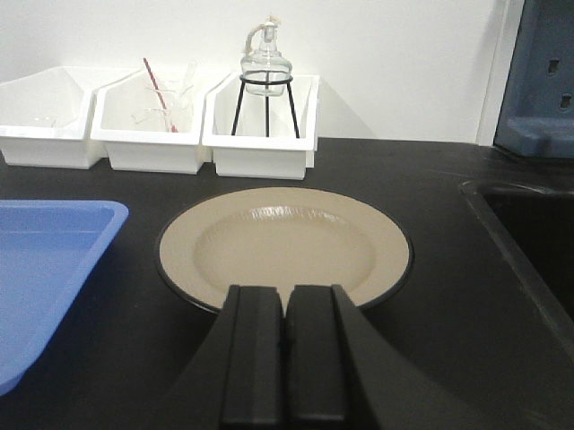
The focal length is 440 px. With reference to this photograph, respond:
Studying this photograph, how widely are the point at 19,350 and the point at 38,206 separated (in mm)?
196

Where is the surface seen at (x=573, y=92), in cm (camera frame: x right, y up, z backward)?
(46.5, 17.7, -72.4)

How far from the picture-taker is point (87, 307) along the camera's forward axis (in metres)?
0.384

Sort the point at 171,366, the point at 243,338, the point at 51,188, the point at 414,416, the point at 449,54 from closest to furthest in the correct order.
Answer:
the point at 414,416
the point at 243,338
the point at 171,366
the point at 51,188
the point at 449,54

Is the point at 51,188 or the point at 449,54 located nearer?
the point at 51,188

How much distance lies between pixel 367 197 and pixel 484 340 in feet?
0.883

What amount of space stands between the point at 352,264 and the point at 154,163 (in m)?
0.371

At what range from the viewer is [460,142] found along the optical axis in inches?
31.40

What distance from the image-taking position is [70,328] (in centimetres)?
36.1

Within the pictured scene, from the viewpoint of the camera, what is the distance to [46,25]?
77.0cm

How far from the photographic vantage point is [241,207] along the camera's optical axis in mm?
466

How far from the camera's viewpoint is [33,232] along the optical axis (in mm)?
487

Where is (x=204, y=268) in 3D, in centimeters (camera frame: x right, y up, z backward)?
(-7.1, -5.8, -38.5)

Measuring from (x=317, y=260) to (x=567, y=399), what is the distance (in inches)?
8.23

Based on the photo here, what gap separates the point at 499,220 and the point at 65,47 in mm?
750

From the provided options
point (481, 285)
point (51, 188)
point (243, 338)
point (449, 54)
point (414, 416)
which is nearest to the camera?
point (414, 416)

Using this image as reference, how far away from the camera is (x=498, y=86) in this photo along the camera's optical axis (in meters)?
0.748

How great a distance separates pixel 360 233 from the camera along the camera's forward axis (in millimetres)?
427

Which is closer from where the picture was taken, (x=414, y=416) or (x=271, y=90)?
(x=414, y=416)

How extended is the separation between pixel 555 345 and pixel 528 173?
0.389 m

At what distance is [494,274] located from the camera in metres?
0.434

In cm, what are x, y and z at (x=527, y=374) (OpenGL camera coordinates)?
(17.4, -12.5, -32.3)

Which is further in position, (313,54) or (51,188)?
(313,54)
